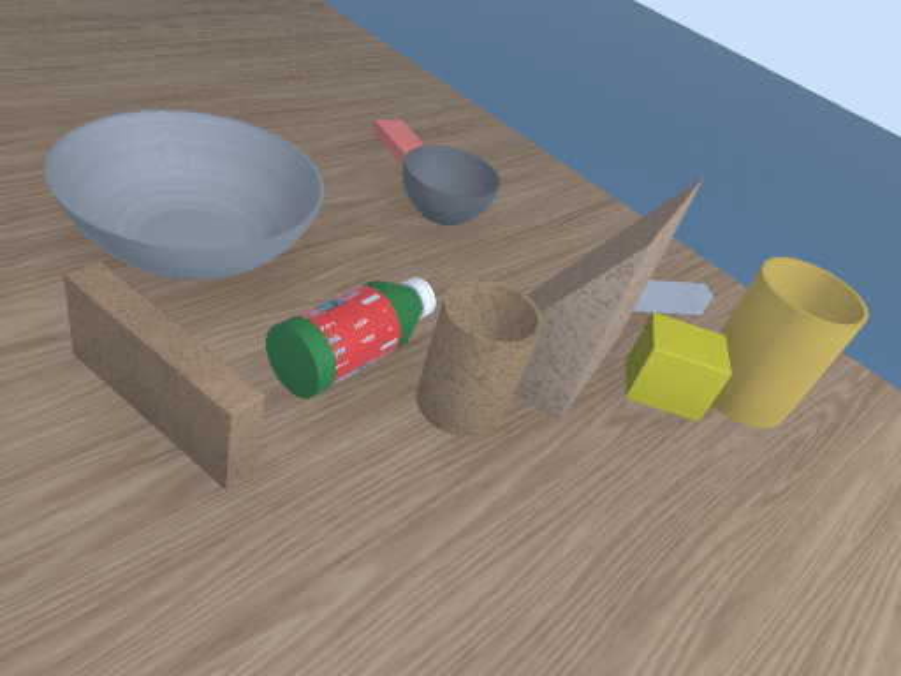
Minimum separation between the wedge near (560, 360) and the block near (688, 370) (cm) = 1.5
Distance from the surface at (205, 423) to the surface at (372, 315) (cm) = 13.5
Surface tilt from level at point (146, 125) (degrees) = 70
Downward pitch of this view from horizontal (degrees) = 40
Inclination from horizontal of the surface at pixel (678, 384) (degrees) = 90
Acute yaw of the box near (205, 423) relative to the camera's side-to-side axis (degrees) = 37
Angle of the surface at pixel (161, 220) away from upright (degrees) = 89
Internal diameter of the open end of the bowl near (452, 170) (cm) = 8.9
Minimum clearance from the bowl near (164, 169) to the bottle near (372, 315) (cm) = 5.2
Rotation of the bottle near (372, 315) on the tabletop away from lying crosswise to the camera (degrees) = 49
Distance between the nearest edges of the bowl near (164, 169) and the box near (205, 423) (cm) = 2.9
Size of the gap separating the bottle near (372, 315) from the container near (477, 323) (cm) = 2.1
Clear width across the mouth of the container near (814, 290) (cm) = 7.5
